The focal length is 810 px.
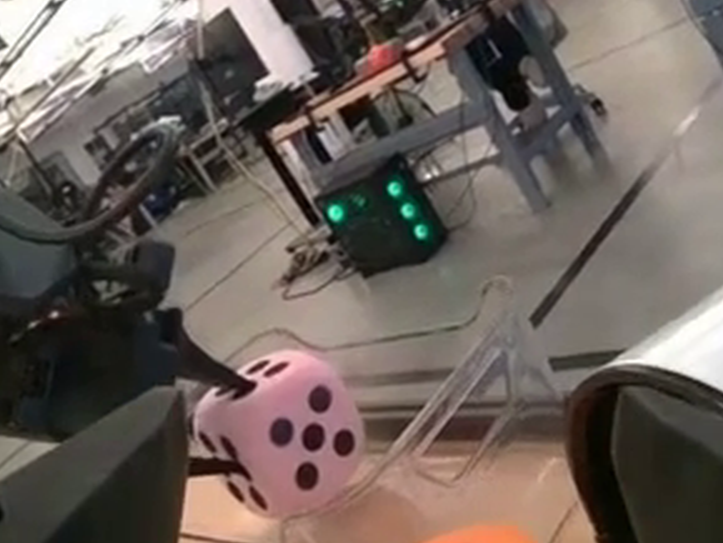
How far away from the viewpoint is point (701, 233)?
2.497 m

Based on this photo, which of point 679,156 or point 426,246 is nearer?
point 679,156

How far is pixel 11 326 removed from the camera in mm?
387

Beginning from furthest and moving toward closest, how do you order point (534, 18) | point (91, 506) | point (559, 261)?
1. point (534, 18)
2. point (559, 261)
3. point (91, 506)

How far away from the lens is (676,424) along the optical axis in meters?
0.093

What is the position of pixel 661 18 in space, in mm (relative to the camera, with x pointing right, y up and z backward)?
(1864, 1572, -5130)

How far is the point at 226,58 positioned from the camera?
167.81 inches

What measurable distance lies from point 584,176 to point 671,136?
1.250ft

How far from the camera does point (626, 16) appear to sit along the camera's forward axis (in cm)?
529.4

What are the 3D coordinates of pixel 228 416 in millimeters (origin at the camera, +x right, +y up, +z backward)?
(-77, -84, -464)

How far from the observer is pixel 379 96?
3.960 meters

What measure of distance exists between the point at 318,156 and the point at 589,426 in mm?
4000

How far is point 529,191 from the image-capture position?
351.4 cm

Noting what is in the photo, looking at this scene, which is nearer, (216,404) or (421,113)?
(216,404)

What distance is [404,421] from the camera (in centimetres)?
56.0

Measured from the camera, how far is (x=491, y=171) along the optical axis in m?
4.164

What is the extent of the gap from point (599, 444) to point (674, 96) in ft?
12.847

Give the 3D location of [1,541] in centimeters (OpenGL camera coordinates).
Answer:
(-2.9, -2.2, -6.4)

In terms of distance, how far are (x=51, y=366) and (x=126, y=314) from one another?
0.153ft

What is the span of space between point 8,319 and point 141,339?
7.0cm

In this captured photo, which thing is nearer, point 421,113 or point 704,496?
point 704,496

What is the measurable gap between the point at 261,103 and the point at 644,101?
190.9cm

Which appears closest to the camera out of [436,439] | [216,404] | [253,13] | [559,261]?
[216,404]
